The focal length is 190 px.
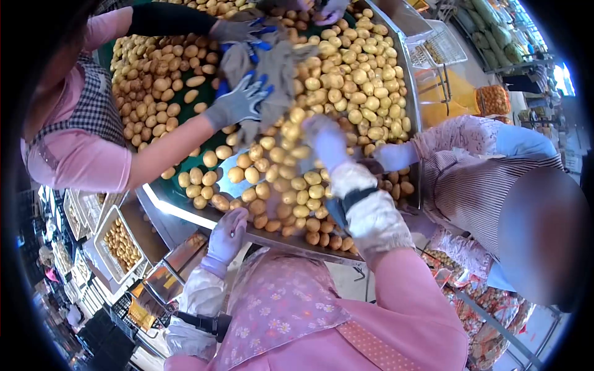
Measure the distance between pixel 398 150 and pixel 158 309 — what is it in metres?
1.244

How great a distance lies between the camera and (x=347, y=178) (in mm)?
376

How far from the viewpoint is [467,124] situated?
32.7cm

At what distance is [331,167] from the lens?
41.2 centimetres

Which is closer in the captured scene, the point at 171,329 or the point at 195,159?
the point at 171,329

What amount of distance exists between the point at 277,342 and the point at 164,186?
1.752ft

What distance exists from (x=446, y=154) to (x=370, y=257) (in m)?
0.524

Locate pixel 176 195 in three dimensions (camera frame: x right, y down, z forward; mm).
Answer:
(-393, -2, 483)

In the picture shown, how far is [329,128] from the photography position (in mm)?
421

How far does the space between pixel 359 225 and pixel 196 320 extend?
0.380m

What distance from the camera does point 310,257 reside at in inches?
21.36

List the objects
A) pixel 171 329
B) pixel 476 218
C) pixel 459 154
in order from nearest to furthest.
pixel 171 329 < pixel 476 218 < pixel 459 154

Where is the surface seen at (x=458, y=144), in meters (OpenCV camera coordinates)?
(0.407, -0.139, 0.370)

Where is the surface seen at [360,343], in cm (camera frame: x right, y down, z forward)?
(6.4, 17.0, 16.4)

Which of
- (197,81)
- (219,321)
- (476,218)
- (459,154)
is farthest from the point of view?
(459,154)

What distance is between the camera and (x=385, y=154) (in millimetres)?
455

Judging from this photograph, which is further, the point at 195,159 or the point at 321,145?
the point at 195,159

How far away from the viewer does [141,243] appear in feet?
2.794

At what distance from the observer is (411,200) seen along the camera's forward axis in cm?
59.8

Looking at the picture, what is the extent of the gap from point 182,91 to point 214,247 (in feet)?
1.617

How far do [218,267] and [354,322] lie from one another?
0.282 meters

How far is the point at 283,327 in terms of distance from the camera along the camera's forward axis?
0.209 m
